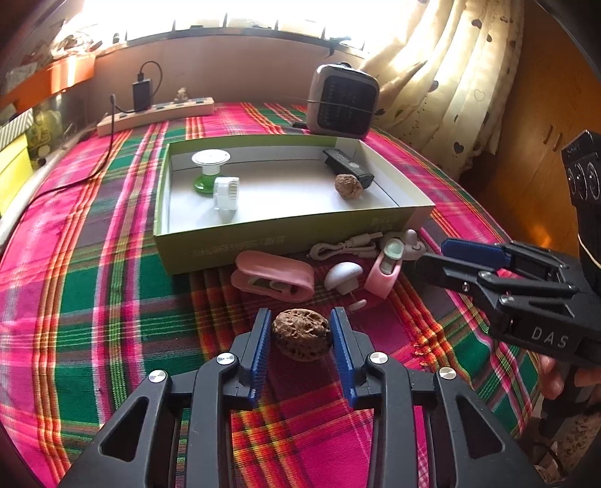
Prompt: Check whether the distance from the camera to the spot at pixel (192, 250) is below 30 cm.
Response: Yes.

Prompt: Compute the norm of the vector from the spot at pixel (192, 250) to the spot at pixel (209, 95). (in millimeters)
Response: Roughly 576 mm.

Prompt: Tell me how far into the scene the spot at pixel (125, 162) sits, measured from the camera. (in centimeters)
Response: Roughly 21.8 cm.

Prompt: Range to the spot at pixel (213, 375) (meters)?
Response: Roughly 0.067 m.

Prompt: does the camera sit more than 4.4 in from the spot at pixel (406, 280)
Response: Yes.

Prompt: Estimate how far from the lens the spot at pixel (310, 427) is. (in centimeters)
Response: Roughly 9.3 cm.

